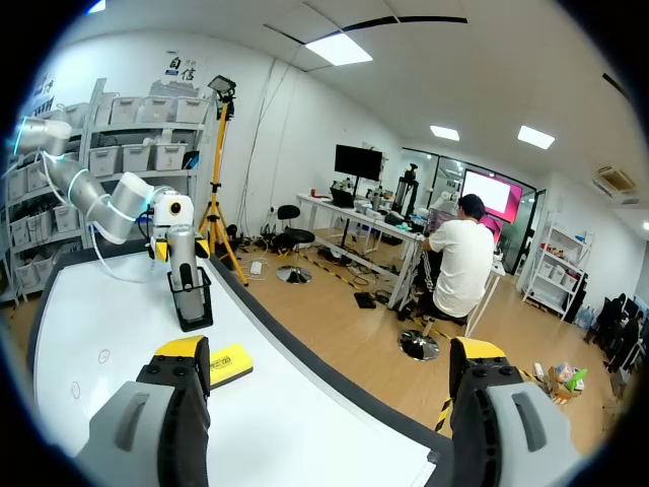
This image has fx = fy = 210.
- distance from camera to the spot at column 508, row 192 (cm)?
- Roughly 136.5 cm from the viewpoint.
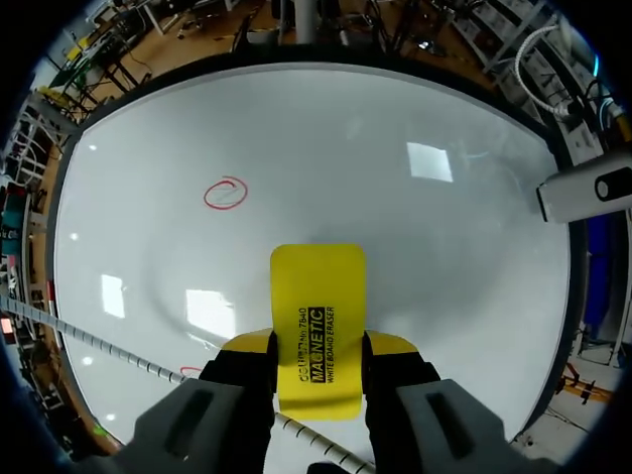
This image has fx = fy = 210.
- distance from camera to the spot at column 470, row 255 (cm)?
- Roughly 15.0 cm from the viewpoint.
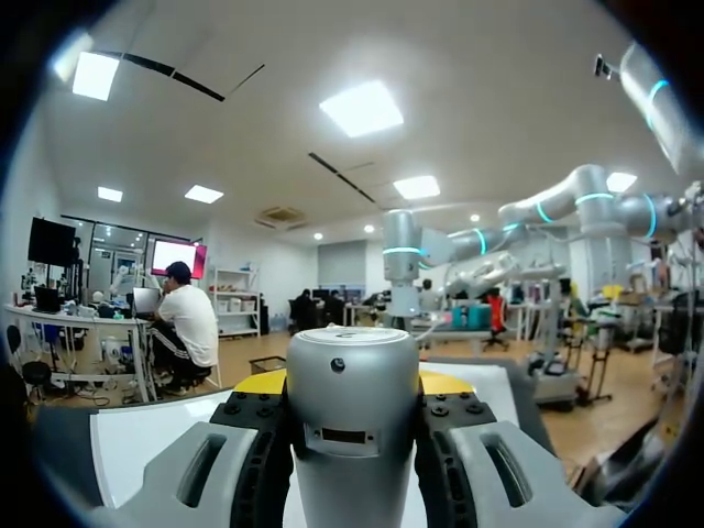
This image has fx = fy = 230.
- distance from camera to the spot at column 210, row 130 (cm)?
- Roughly 176.2 cm from the viewpoint.
